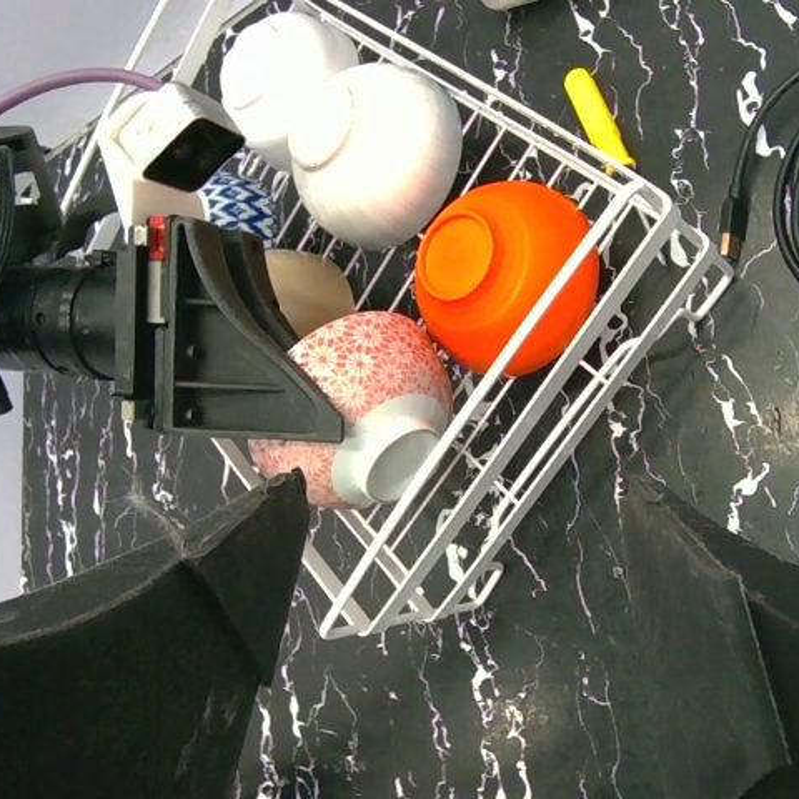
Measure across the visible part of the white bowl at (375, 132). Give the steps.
Physical span ~ 11.0 cm
Edges: (319, 224), (433, 82)
Span in pixels = sqrt((433 - 319)**2 + (224 - 82)**2) = 182 px
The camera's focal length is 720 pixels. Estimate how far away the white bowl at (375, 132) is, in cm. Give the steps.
Distance from the camera = focal length * physical span / span in pixels = 720 * 11.0 / 182 = 43.5 cm
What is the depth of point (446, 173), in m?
0.44
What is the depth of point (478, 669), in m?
0.46
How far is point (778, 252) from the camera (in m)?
0.39
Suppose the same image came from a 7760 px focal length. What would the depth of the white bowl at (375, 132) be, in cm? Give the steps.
Distance from the camera = focal length * physical span / span in pixels = 7760 * 11.0 / 182 = 469.0 cm
